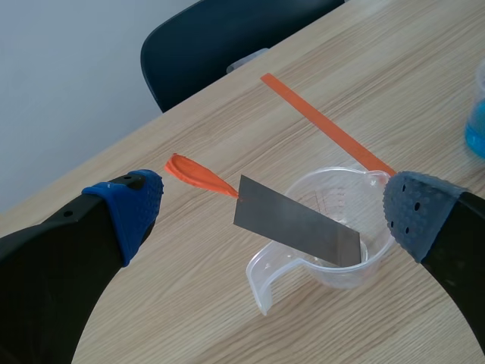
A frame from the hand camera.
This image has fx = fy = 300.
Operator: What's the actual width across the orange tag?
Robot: approx. 16 mm
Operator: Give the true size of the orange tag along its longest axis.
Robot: approx. 57 mm
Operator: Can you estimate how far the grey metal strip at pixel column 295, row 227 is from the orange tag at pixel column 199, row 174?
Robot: approx. 93 mm
